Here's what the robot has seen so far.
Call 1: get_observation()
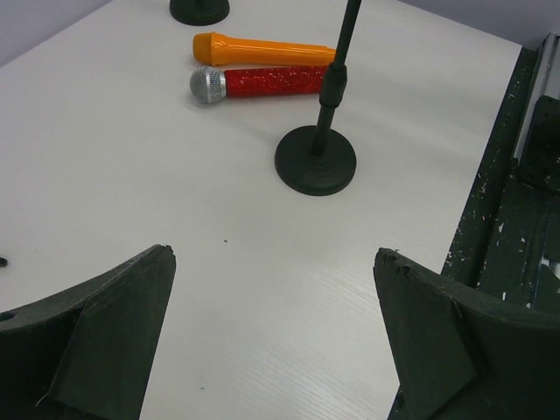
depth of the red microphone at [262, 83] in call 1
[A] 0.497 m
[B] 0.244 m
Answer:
A
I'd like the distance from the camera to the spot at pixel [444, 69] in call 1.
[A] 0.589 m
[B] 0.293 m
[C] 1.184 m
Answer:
A
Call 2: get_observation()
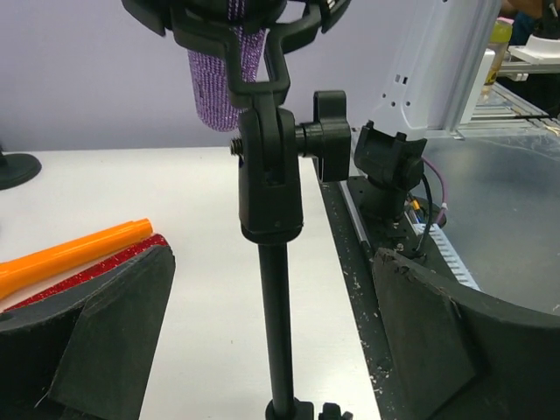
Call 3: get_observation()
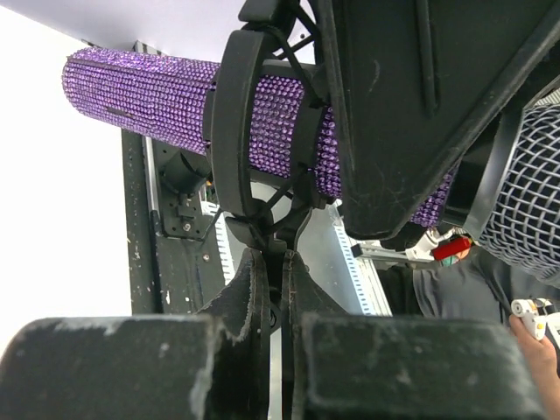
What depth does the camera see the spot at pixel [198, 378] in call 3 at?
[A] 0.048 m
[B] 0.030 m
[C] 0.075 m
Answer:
B
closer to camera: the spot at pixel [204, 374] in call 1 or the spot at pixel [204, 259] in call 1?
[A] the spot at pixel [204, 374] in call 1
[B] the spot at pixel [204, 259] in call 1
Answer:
A
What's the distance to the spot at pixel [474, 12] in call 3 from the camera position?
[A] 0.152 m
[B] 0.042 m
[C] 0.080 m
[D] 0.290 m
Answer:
C
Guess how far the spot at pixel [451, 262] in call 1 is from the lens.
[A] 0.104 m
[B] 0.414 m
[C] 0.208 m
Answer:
B
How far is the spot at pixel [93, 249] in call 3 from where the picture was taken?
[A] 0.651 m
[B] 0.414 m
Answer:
B
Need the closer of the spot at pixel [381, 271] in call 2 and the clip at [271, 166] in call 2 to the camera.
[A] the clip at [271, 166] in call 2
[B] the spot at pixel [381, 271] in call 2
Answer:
A
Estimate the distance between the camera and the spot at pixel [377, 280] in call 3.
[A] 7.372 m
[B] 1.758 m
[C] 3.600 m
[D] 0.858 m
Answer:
D
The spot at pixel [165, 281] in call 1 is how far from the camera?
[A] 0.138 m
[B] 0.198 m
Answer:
A
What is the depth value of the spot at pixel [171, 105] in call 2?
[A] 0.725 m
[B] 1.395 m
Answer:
A
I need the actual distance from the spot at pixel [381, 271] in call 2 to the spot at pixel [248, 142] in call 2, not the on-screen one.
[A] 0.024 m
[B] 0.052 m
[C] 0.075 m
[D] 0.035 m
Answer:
C
